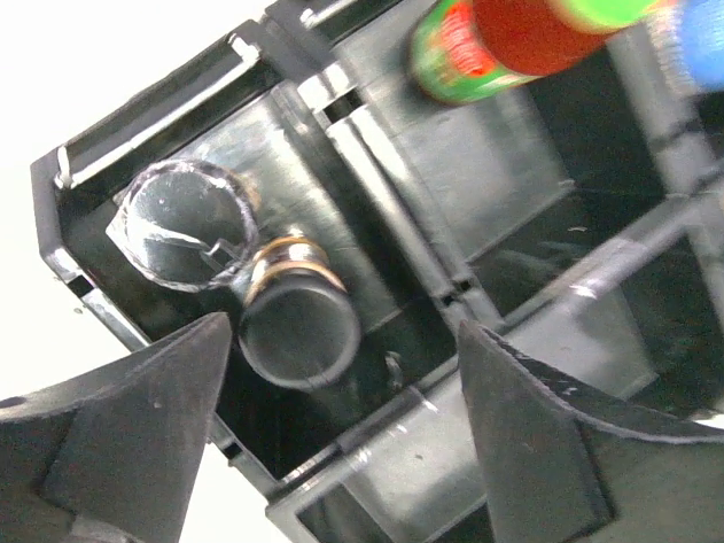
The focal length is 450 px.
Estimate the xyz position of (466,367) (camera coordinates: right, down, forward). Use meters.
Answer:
(0.032, 0.030, 0.139)

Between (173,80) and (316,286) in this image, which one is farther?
(173,80)

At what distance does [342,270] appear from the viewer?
0.260 m

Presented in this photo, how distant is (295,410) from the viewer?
9.52 inches

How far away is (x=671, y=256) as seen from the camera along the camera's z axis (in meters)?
0.228

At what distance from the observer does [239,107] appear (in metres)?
0.228

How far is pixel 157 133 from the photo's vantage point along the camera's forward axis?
0.625 feet

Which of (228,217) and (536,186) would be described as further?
(536,186)

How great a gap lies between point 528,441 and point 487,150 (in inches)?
8.13

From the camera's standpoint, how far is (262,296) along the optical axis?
0.149 meters

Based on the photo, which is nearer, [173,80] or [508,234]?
[173,80]

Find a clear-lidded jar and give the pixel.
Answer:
[185,225]

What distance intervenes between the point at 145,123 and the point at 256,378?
0.145m

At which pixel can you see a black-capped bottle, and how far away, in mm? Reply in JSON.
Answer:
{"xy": [296, 328], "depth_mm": 151}

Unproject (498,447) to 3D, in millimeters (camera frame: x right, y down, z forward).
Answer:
(33, 42, 107)

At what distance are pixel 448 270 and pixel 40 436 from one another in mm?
151

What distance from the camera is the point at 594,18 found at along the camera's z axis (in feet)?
0.412

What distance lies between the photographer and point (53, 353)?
24.0 centimetres

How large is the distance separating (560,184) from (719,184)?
0.084m
